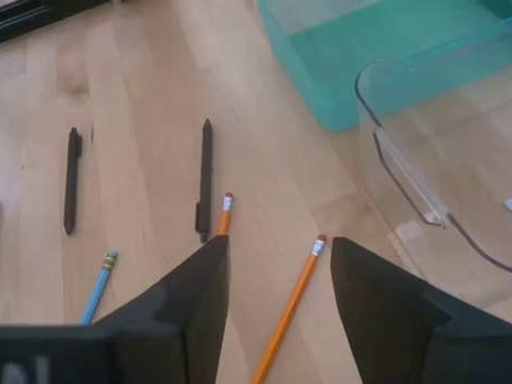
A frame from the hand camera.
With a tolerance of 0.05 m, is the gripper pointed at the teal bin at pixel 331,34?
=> no
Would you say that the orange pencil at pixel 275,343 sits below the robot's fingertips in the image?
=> Yes.
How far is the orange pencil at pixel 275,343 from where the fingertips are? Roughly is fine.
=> Around 0.18 m, I'd say.
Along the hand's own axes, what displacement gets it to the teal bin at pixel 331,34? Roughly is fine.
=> It's 0.09 m right, 0.09 m up and 0.38 m forward in the gripper's frame.
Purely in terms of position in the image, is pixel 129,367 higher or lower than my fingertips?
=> In the image, pixel 129,367 appears lower than the fingertips.
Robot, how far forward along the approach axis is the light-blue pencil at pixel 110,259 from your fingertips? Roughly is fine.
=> 0.19 m forward.
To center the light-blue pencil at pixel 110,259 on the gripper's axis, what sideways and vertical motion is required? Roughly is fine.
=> It needs 0.14 m left and 0.11 m down.
